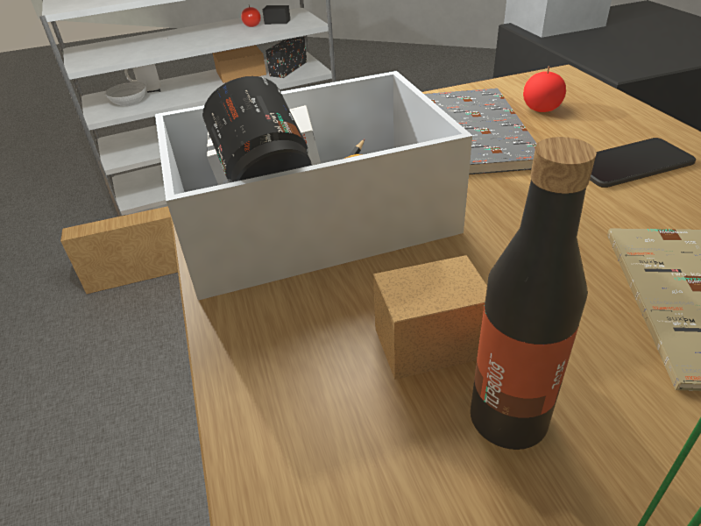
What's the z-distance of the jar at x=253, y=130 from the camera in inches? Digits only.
19.5

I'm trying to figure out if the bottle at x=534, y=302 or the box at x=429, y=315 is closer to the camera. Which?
bottle

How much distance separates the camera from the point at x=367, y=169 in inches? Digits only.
20.7

